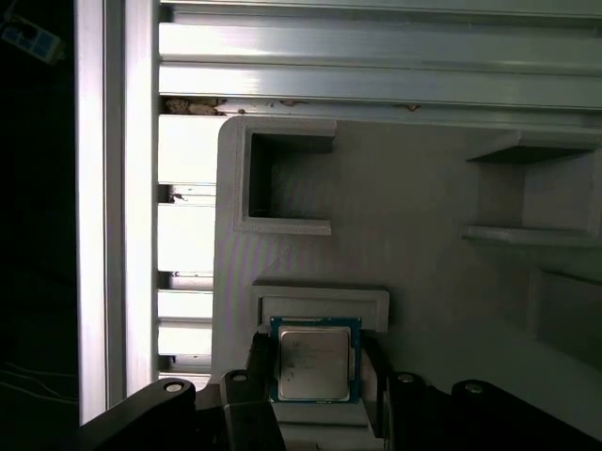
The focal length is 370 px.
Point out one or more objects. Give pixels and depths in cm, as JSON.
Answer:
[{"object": "cpu", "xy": [316, 362], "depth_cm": 15.4}, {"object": "grey holder tray", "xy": [423, 281], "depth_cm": 16.5}]

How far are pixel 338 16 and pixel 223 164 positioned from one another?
84 mm

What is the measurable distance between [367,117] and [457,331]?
10.5cm

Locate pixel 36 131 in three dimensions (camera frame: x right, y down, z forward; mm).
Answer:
(-702, -272, 984)

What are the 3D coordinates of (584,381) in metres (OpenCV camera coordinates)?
(0.131, 0.068, 0.169)

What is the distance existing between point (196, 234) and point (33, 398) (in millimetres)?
1226

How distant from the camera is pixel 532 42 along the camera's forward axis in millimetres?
165

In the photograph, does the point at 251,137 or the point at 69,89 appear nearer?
the point at 251,137

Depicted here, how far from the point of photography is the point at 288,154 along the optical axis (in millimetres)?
162

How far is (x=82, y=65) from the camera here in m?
0.165

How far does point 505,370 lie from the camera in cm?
16.8

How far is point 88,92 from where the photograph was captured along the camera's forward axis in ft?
0.543

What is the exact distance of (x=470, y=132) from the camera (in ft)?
0.525

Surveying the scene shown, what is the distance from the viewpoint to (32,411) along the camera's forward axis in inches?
41.50

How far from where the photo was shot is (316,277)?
16.5 centimetres

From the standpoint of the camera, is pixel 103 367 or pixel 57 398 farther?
pixel 57 398

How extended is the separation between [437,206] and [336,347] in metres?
0.075

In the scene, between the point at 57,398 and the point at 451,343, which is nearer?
the point at 451,343
